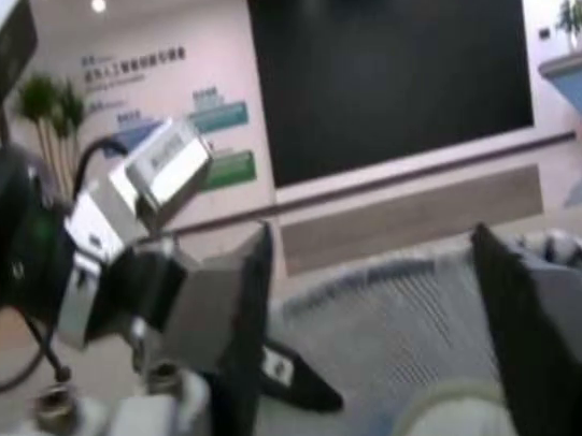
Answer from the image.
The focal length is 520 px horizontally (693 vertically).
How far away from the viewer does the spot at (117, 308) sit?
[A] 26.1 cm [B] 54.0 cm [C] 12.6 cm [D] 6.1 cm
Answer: A
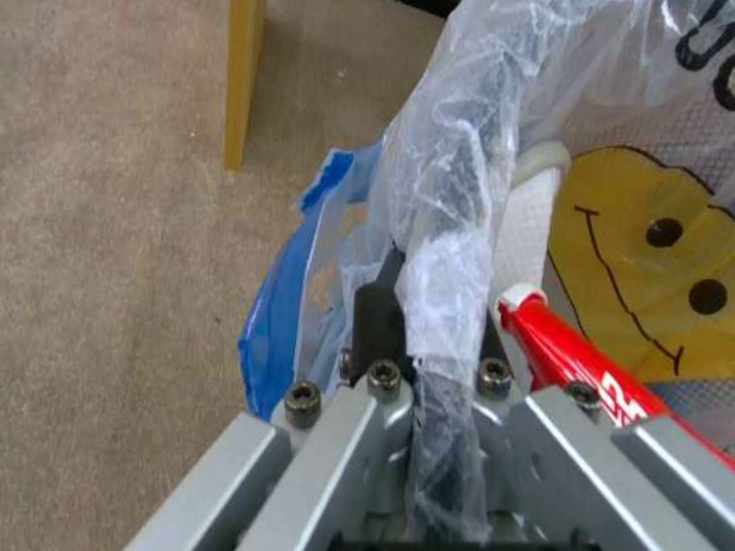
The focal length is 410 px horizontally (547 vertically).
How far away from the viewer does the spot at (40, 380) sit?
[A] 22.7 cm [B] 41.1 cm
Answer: B
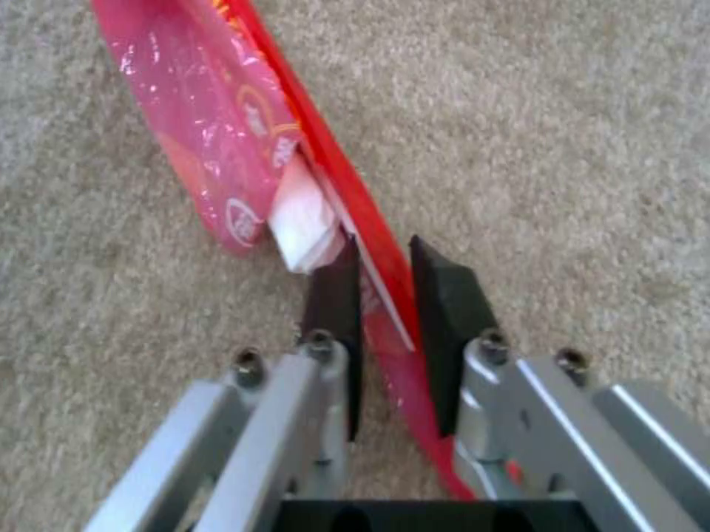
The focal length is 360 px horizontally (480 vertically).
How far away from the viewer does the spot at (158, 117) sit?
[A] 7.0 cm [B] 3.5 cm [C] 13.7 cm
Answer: C
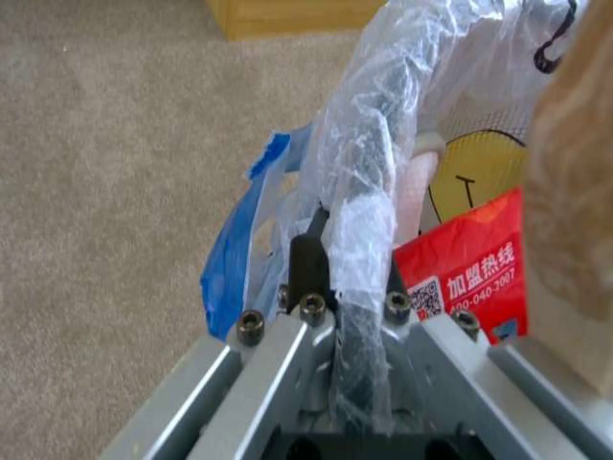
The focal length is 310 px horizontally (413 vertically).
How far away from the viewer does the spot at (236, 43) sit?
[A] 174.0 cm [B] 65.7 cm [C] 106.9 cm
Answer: B
